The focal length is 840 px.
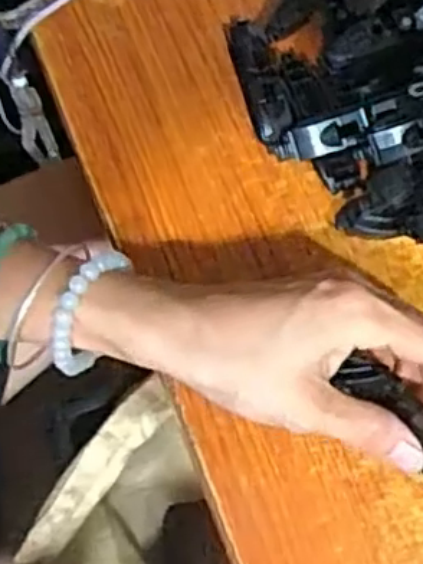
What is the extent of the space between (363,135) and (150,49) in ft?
0.453

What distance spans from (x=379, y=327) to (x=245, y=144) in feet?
0.474

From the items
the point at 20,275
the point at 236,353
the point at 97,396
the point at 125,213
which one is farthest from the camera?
the point at 97,396

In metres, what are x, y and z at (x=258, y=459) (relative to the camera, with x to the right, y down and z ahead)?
(0.020, 0.077, 0.380)

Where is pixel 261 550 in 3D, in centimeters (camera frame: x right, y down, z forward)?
(2.1, 11.1, 36.7)

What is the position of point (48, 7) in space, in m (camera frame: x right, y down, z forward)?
(-0.090, -0.150, 0.442)

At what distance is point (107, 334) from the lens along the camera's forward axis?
343mm

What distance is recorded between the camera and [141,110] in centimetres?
44.2

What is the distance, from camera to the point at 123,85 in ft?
1.462

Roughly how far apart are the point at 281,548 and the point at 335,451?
4.7cm

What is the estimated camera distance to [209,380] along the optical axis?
0.330 metres

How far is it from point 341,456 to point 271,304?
0.293 ft

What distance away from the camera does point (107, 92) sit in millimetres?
445

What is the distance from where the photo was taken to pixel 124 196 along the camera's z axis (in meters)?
0.419

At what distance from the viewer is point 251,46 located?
43.6cm

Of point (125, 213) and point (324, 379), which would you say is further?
point (125, 213)

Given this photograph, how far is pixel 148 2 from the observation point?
1.499 feet

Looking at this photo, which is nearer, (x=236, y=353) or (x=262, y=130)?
(x=236, y=353)

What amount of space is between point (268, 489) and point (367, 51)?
0.702 ft

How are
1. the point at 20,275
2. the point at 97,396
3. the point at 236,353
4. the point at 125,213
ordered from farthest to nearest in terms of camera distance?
the point at 97,396 → the point at 125,213 → the point at 20,275 → the point at 236,353

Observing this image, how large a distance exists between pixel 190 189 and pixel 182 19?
10.6 cm

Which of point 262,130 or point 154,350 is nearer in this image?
point 154,350

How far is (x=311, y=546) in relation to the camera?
1.211 feet
